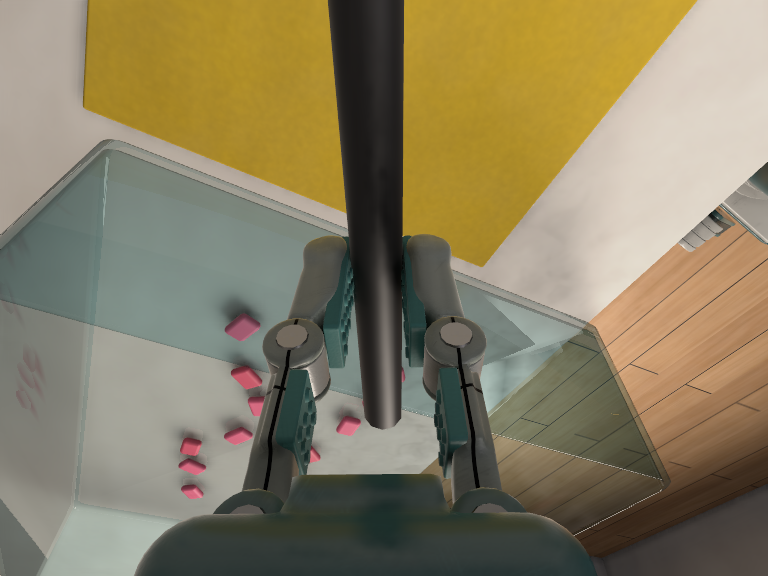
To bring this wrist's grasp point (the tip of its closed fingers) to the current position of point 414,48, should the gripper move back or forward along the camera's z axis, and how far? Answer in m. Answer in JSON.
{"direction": "forward", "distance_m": 0.126}

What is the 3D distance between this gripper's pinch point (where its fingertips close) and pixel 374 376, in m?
0.037

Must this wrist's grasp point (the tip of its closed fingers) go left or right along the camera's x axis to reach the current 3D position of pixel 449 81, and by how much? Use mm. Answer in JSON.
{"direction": "right", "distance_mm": 39}

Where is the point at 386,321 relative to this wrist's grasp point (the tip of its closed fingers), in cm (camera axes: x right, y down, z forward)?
(0.2, 1.0, 0.7)

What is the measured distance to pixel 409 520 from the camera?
0.058 metres

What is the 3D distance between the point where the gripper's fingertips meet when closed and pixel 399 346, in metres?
0.027

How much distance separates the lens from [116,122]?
0.905ft

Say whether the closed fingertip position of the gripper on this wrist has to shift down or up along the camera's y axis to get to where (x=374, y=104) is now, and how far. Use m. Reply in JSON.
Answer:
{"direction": "up", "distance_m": 0.034}

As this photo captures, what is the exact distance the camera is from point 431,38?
9.57 inches

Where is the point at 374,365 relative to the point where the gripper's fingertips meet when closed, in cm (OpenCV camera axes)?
(-0.1, 2.5, 2.0)

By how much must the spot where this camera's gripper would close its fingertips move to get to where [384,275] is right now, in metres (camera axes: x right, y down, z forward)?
(0.002, -0.002, -0.004)

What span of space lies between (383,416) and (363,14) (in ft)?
0.398

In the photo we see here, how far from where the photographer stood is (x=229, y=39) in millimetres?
243

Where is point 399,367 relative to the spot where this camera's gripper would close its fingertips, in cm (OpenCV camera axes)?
(0.7, 2.6, 2.5)

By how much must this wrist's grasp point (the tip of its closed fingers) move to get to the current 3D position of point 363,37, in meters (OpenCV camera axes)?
(-0.002, -0.043, -0.041)

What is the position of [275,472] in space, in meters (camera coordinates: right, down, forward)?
(-0.019, 0.032, 0.078)

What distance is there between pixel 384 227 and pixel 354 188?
0.012m

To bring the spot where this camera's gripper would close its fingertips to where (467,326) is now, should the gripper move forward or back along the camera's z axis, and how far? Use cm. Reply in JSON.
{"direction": "back", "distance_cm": 2.4}

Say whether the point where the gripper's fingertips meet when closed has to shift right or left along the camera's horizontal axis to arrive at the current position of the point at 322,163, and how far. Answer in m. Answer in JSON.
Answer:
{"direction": "left", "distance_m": 0.037}
